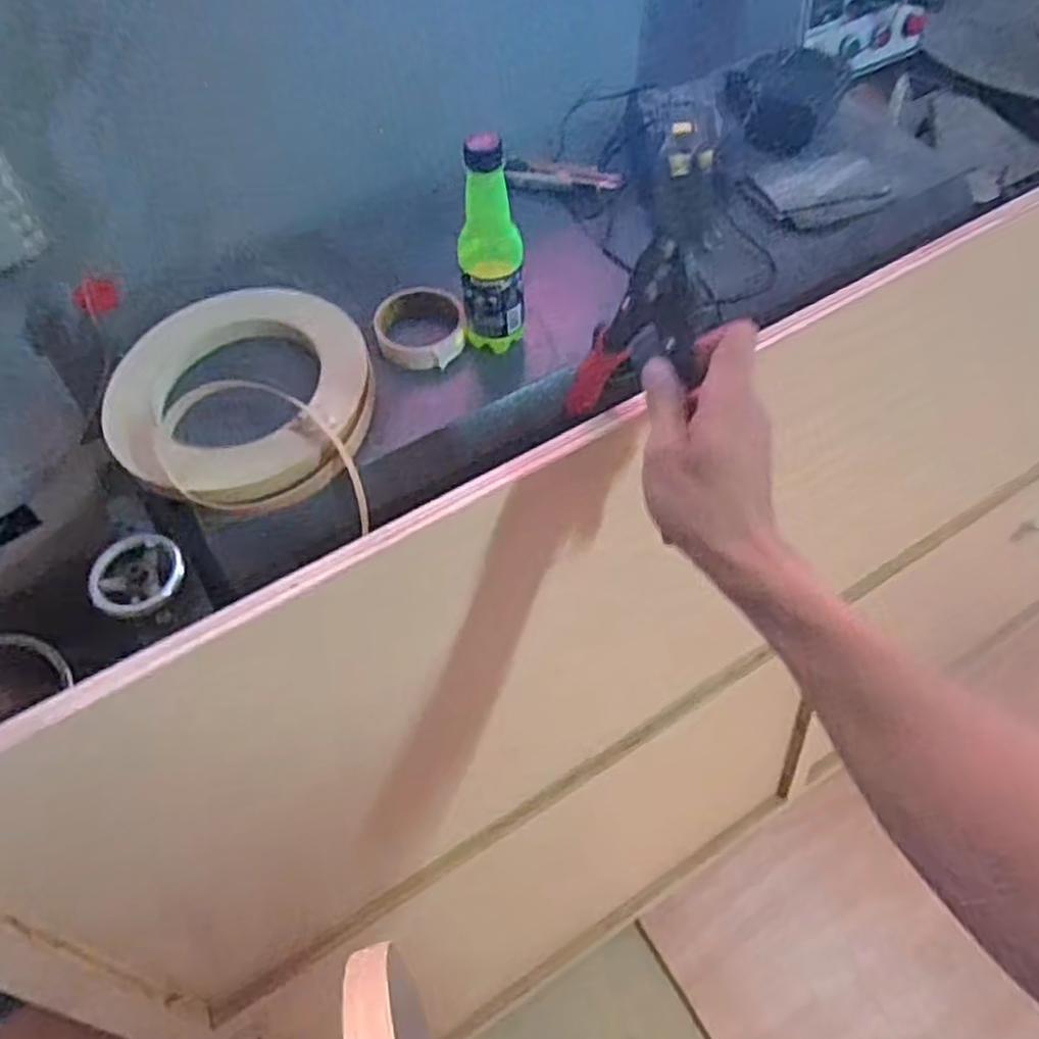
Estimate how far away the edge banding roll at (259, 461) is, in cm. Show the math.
Opposite edges: (100, 412), (373, 412)
Real size ≈ 23.9 cm
Apparent size = 373 - 100 = 273 px
Focal length ≈ 780 px
Distance from the camera = focal length · real size / apparent size = 780 · 23.9 / 273 = 68.3 cm
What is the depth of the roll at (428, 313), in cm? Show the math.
Opposite edges: (372, 329), (465, 329)
Real size ≈ 8.8 cm
Apparent size = 465 - 372 = 93 px
Distance from the camera = focal length · real size / apparent size = 780 · 8.8 / 93 = 73.8 cm
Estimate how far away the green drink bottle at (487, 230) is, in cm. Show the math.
Opposite edges: (488, 133), (492, 352)
Real size ≈ 19.0 cm
Apparent size = √((492 - 488)² + (352 - 133)²) = 219 px
Distance from the camera = focal length · real size / apparent size = 780 · 19.0 / 219 = 67.7 cm
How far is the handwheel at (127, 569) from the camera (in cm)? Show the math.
Opposite edges: (87, 576), (185, 575)
Real size ≈ 7.7 cm
Apparent size = √((185 - 87)² + (576 - 575)²) = 98 px
Distance from the camera = focal length · real size / apparent size = 780 · 7.7 / 98 = 61.3 cm
